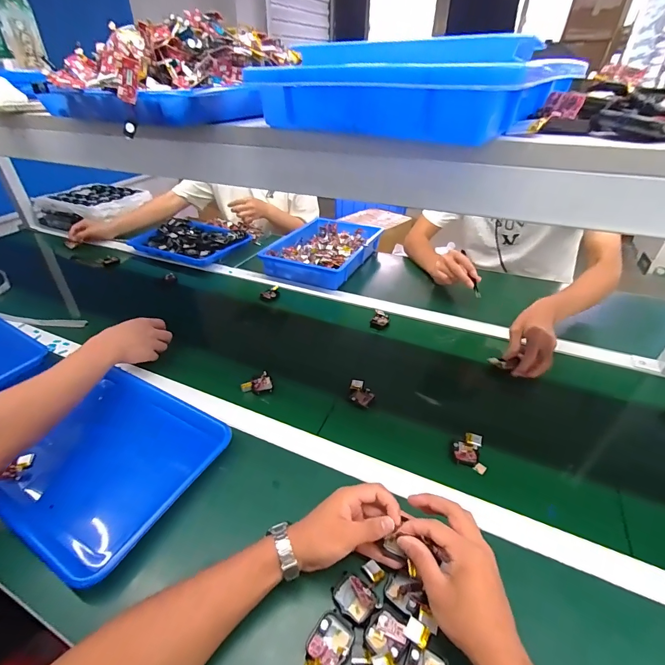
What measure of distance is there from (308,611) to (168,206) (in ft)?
4.02

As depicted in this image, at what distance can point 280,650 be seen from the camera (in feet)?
1.13

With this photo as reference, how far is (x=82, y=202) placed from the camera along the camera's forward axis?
119.0cm

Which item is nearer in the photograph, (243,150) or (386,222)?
(243,150)

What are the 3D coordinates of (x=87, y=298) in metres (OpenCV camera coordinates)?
(-0.966, -0.138, 1.374)

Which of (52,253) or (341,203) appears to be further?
(341,203)

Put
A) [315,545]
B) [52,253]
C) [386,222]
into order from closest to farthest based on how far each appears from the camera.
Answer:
[315,545], [52,253], [386,222]

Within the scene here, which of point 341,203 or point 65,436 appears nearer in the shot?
point 65,436

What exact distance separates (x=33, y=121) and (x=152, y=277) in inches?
26.54

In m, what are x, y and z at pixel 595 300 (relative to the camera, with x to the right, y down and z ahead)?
(0.533, -0.067, 0.769)

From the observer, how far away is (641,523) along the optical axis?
17.74 inches

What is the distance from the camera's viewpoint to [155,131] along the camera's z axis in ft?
1.06

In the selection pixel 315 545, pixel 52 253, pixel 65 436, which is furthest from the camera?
pixel 52 253

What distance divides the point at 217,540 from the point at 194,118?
50.9 centimetres

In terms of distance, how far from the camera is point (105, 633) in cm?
30.6

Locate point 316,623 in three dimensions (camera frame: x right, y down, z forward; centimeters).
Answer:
(-1.7, 29.7, 36.2)

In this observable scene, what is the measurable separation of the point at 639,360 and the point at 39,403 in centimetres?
99.9

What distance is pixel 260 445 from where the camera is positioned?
0.54m

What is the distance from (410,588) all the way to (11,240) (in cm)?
158.9

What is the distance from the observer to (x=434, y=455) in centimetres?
59.7

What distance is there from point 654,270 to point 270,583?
2805 millimetres

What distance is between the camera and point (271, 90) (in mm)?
293

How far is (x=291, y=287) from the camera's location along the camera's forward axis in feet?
2.95
